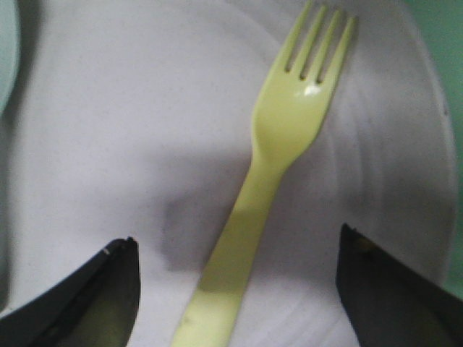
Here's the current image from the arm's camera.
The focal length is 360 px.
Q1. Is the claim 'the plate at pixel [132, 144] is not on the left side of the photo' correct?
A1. No

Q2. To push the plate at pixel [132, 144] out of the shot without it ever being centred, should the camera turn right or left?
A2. Right

